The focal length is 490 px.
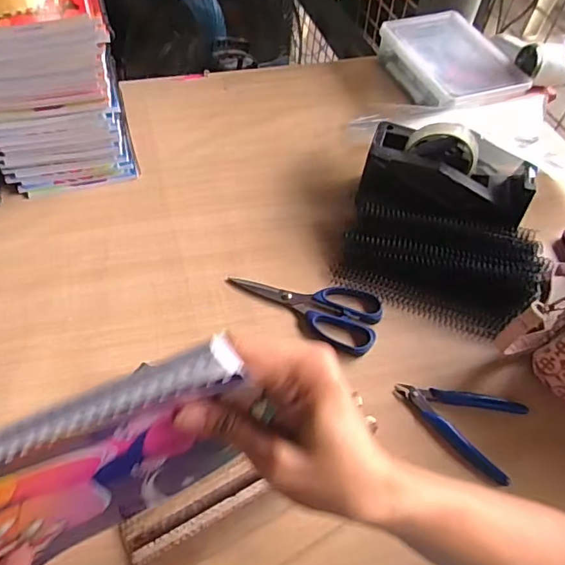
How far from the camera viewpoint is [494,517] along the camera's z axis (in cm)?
28.9

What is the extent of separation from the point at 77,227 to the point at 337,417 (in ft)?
1.680

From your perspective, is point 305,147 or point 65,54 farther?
point 305,147

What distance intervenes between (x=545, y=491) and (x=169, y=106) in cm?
73.7

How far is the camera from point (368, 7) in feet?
4.325

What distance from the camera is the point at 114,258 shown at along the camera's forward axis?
59.1 cm

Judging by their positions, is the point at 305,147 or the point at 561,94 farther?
the point at 561,94

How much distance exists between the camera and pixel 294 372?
0.220m

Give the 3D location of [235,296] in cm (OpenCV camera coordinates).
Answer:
(-5.6, 1.7, 57.1)

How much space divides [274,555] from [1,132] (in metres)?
0.558

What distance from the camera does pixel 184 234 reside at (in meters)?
0.623

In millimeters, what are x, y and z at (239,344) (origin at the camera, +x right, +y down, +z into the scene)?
(-47, 69, 534)

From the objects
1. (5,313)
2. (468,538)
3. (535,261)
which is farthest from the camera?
(535,261)

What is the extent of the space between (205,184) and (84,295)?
0.769ft

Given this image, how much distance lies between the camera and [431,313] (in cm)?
58.8

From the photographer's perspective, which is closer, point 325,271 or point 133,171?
point 325,271

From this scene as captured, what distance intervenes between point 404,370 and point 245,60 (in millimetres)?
792

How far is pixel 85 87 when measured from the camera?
55.8cm

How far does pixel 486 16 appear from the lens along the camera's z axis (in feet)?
3.255

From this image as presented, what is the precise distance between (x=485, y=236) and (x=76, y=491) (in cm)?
54.0

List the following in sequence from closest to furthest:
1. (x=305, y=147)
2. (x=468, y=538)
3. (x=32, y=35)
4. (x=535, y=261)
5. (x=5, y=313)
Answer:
(x=468, y=538) < (x=32, y=35) < (x=5, y=313) < (x=535, y=261) < (x=305, y=147)

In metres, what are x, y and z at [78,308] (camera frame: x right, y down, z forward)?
(-0.234, 0.030, 0.549)

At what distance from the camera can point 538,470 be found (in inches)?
20.25
